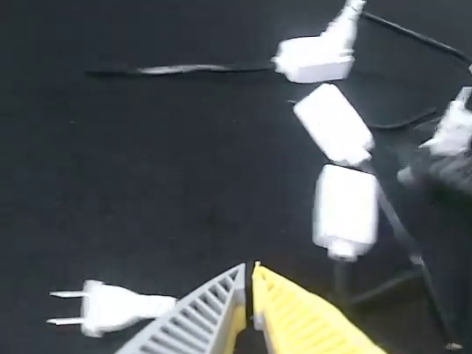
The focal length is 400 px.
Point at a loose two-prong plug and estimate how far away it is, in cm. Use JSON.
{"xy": [106, 308], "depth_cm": 18.5}
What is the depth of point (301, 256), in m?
0.23
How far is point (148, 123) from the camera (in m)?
0.26
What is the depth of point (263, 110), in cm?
28.3
